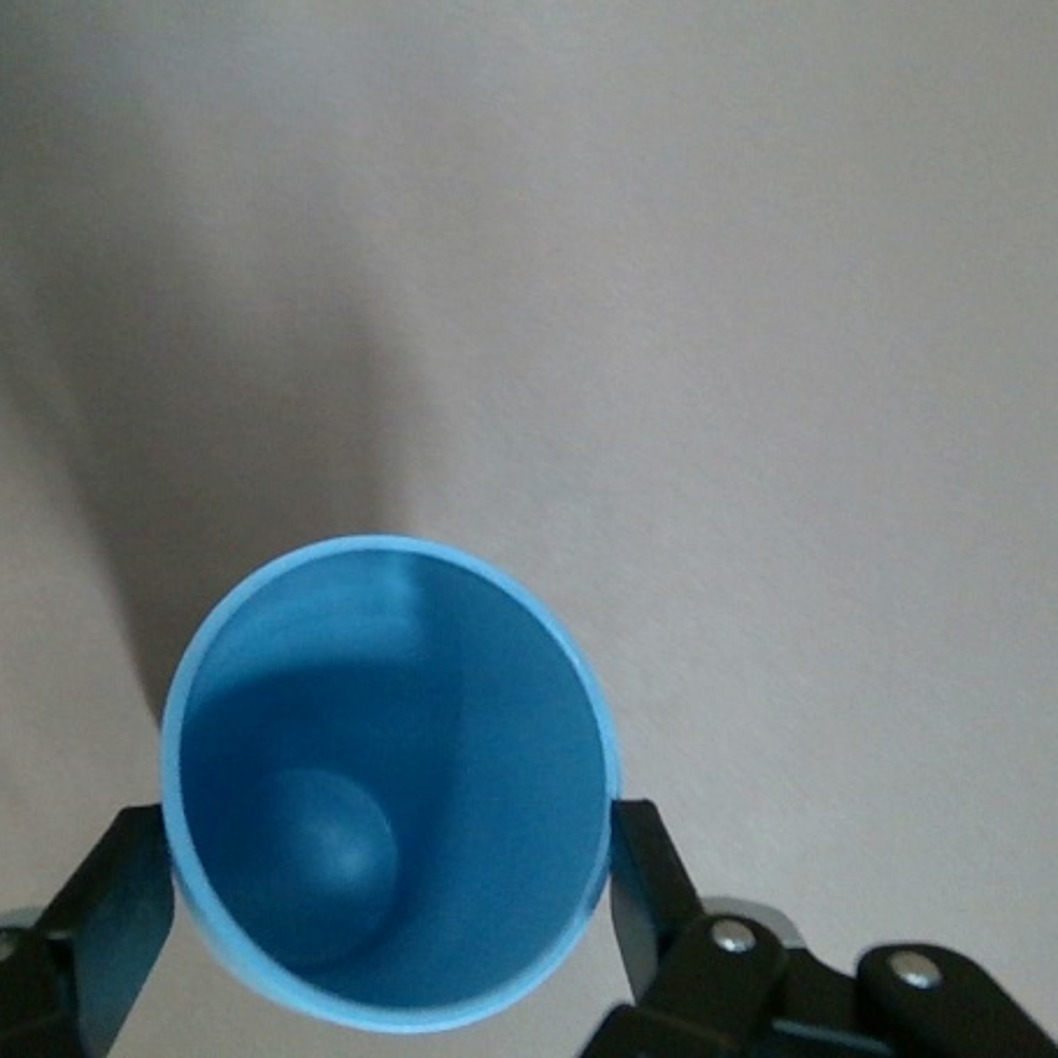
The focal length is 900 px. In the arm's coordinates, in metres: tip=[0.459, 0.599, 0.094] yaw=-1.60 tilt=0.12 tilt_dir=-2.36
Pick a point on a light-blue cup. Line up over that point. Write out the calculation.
Light-blue cup: at (389, 766)
Where the gripper would land: (390, 831)
Offset right in the image ≈ 0.001 m
Offset up in the image ≈ -0.009 m (as if seen from straight overhead; perspective puts the point's pixel above the landing spot)
Image right, in the arm's axes = (cos(yaw), sin(yaw)) = (cos(-1.60), sin(-1.60)) = (-0.029, -1.000)
Image up, in the arm's axes = (-sin(yaw), cos(yaw)) = (1.000, -0.029)
Move = offset right × image right + offset up × image up = 0.001 × (-0.029, -1.000) + (-0.009) × (1.000, -0.029) = (-0.009, -0.001) m
Goal = tip + move = (0.459, 0.599) + (-0.009, -0.001) = (0.450, 0.598) m
Length of the move = √((-0.009)² + (-0.001)²) = 0.009 m
Already lined up (within 0.02 m)? 0.009 < 0.02, so yes
